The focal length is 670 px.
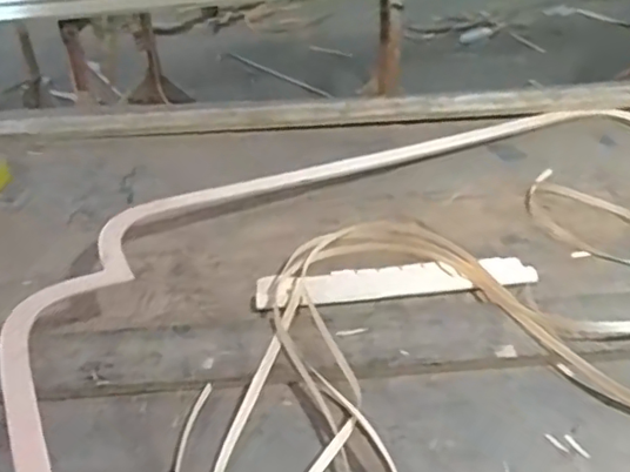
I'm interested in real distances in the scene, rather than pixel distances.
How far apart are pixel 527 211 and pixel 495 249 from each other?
0.14 m

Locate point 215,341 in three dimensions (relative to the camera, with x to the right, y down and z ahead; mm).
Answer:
(-137, 145, 921)

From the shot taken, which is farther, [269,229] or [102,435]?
[269,229]

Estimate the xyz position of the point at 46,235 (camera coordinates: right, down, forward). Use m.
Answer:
(-0.483, -0.001, 1.193)

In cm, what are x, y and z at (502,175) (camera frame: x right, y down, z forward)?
(35.1, -11.3, 126.6)

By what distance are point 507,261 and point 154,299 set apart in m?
0.55

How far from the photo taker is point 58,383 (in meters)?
0.88

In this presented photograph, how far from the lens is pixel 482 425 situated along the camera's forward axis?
2.653ft

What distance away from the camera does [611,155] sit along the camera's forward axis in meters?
1.33

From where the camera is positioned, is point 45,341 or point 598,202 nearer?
point 45,341

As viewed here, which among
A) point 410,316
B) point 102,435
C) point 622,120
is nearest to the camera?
point 102,435

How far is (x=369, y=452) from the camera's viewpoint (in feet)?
2.56

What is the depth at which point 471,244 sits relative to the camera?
1.10 m

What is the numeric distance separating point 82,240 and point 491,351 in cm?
72.9

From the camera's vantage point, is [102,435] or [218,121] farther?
[218,121]

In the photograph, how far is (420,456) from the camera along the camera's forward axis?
2.556ft

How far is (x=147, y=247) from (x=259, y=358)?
34.9 cm

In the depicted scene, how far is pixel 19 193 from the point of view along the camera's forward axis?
1334 mm

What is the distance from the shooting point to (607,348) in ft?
2.90

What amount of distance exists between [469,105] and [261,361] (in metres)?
0.86

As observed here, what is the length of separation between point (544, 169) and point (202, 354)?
76.6 cm

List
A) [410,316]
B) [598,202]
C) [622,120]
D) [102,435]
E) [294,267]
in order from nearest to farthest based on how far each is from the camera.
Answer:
[102,435], [410,316], [294,267], [598,202], [622,120]

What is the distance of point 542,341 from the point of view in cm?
89.3
